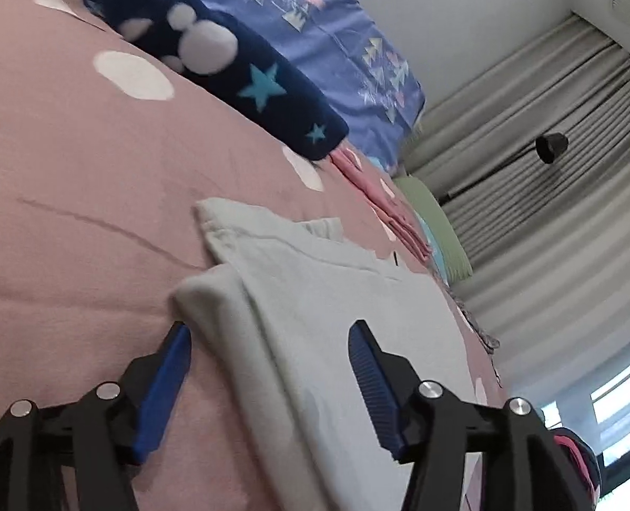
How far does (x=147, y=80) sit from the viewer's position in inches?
7.14

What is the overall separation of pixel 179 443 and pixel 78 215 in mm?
90

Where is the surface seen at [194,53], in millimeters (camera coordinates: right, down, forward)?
(-115, -205, 264)

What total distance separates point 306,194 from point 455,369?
0.974 ft

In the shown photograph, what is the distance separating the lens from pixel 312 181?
328mm

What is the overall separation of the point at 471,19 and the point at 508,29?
1.074ft

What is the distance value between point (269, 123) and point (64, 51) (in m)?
0.25

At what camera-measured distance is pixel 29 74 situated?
0.10 meters

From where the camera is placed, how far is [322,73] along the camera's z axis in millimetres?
967

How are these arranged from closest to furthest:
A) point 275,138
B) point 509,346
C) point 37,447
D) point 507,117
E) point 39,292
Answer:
point 37,447
point 39,292
point 275,138
point 509,346
point 507,117

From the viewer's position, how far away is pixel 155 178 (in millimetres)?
141

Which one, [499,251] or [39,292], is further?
[499,251]

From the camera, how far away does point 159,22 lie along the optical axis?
22.4 cm

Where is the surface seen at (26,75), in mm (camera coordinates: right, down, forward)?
(-145, -94, 96)

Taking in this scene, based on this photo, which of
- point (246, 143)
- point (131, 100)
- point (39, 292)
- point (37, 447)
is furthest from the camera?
point (246, 143)

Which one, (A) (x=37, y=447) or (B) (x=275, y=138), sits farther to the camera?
(B) (x=275, y=138)

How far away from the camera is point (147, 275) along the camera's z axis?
111 millimetres

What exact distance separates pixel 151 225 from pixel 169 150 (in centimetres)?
6.0

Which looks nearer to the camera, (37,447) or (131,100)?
(37,447)

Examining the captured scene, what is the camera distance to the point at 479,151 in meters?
1.43

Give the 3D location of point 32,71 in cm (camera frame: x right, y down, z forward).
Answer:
(-14.5, -9.9, 10.0)

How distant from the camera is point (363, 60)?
103.5cm

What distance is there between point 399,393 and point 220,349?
0.230ft
